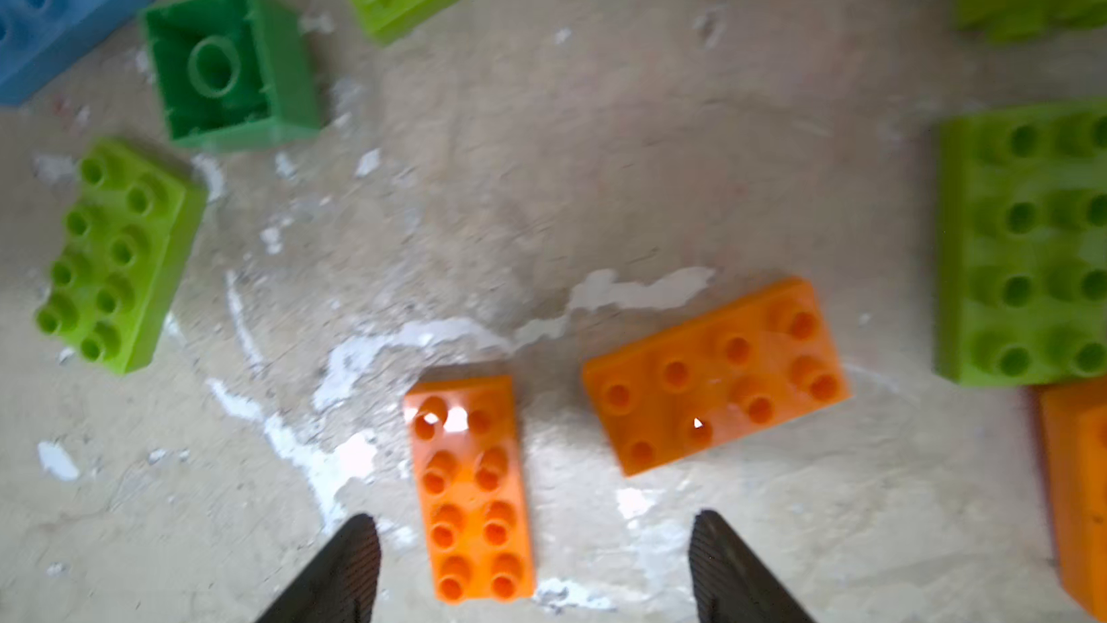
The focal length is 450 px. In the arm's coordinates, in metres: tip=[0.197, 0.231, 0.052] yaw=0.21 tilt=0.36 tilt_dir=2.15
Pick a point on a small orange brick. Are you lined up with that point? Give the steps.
Small orange brick: at (474, 486)
Where the gripper would land: (553, 436)
Offset right in the image ≈ -0.021 m
Offset up in the image ≈ -0.009 m
Image right, in the arm's axes = (cos(yaw), sin(yaw)) = (cos(0.21), sin(0.21)) = (0.978, 0.208)
Image up, in the arm's axes = (-sin(yaw), cos(yaw)) = (-0.208, 0.978)
Move = offset right * image right + offset up * image up = -0.021 * (0.978, 0.208) + (-0.009) * (-0.208, 0.978) = (-0.019, -0.013) m
Goal = tip + move = (0.197, 0.231) + (-0.019, -0.013) = (0.178, 0.218) m
Distance to move = sqrt((-0.019)^2 + (-0.013)^2) = 0.023 m
Lined up (within 0.02 m)? 0.023 >= 0.02, so no
